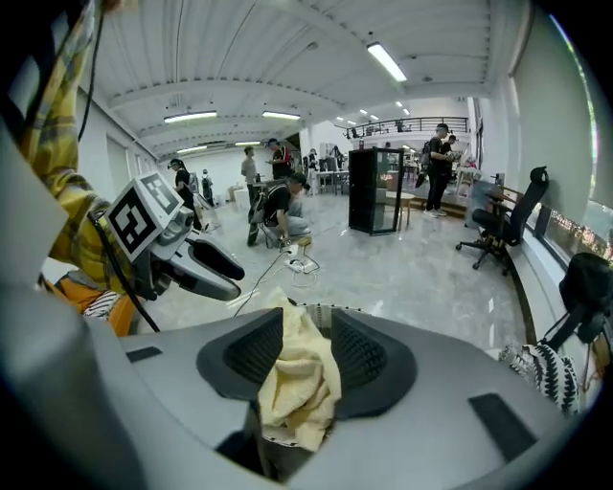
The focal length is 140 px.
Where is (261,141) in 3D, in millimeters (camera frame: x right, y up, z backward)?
(-1771, 3886, -4889)

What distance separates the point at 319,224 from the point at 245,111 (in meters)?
3.774

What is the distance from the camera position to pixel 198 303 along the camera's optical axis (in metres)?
0.990

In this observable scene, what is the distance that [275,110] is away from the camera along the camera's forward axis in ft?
10.576

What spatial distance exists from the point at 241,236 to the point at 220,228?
95.5 cm

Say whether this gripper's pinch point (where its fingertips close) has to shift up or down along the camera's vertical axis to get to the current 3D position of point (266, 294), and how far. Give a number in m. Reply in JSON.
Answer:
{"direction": "down", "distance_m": 0.372}

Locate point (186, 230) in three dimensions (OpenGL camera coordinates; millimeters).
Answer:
(-177, 15, -176)

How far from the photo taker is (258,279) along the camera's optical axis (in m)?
1.231

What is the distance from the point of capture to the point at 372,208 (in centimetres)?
163.1

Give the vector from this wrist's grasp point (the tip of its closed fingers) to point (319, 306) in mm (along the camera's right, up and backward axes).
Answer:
(47, -167, -344)

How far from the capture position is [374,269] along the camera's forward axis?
119.5 centimetres

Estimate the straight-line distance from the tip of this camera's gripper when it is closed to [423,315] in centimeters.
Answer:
105.2

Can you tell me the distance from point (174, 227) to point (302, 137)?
18.362 ft

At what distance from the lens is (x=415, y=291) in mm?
893

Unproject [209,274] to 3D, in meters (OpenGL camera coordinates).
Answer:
(-0.126, -0.044, -0.163)

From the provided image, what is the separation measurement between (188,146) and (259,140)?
8.658ft

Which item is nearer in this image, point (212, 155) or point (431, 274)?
point (431, 274)

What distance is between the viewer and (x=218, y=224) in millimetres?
2950

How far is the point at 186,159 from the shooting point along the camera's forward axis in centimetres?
379.9

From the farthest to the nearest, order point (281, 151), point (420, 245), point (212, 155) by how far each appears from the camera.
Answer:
point (212, 155), point (281, 151), point (420, 245)

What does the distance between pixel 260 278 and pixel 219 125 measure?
488.8cm

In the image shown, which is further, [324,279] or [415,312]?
[324,279]

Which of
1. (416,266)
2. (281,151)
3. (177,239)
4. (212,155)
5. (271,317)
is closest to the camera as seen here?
(271,317)

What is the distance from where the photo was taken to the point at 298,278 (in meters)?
1.202

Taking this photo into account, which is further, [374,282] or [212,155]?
[212,155]

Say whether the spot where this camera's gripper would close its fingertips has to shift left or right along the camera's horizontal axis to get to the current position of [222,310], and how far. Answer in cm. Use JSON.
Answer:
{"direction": "left", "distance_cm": 62.9}
